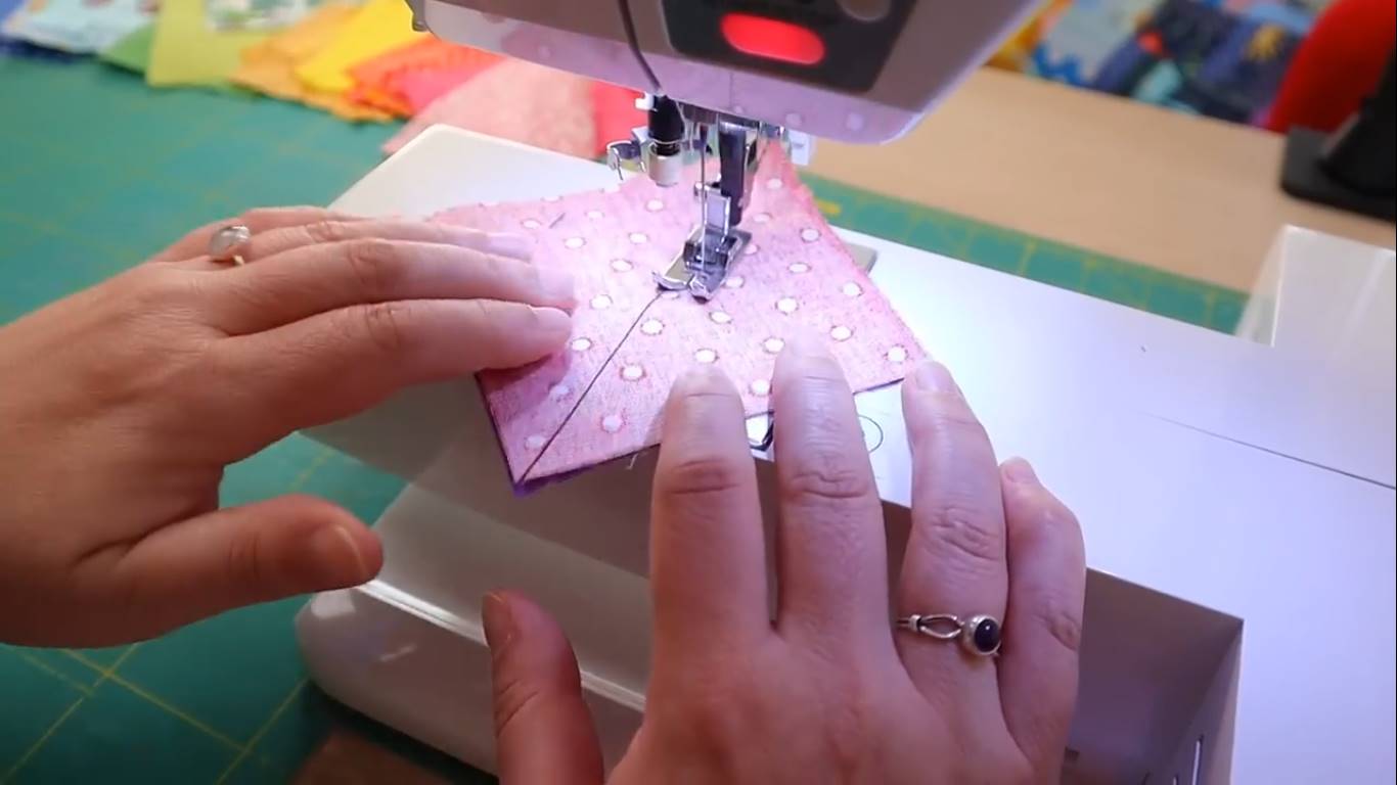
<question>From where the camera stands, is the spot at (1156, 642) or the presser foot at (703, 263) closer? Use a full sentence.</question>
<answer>Between the spot at (1156, 642) and the presser foot at (703, 263), the one more in the foreground is the spot at (1156, 642).</answer>
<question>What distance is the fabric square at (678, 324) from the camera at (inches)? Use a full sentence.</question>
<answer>The range from the camera to the fabric square at (678, 324) is 13.0 inches.</answer>
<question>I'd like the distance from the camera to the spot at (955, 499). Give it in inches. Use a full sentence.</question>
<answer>The distance between the lens and the spot at (955, 499) is 10.9 inches.</answer>
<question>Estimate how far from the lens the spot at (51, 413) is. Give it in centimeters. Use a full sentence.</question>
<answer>The spot at (51, 413) is at a depth of 28.1 centimeters.</answer>
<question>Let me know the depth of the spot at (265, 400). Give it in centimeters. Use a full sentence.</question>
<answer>The spot at (265, 400) sits 29.0 centimeters from the camera.</answer>
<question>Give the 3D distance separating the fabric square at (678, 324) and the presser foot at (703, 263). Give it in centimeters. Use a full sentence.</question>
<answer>The distance of the fabric square at (678, 324) from the presser foot at (703, 263) is about 2.0 centimeters.</answer>
